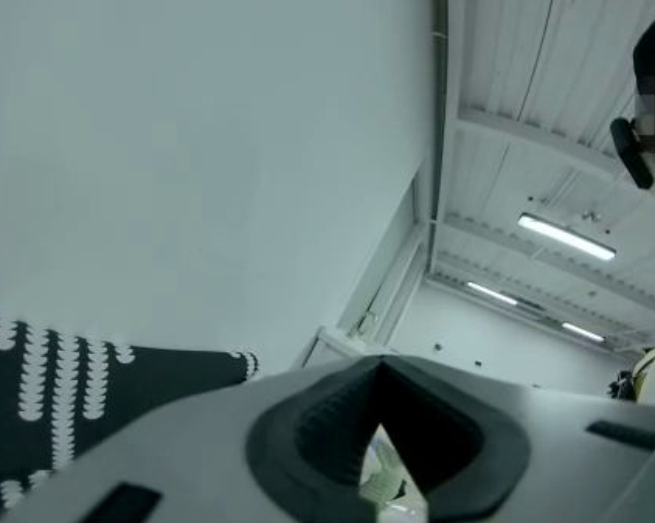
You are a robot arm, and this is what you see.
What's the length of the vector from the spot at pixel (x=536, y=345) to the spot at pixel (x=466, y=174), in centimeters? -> 580.8 cm
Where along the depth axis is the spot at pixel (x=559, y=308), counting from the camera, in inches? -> 142.7 in
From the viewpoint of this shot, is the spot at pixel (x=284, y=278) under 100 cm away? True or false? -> True
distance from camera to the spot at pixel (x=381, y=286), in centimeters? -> 289.7 cm
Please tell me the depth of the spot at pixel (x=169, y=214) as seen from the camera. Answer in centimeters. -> 45.1 cm
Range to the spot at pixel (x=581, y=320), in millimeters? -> 3451 mm
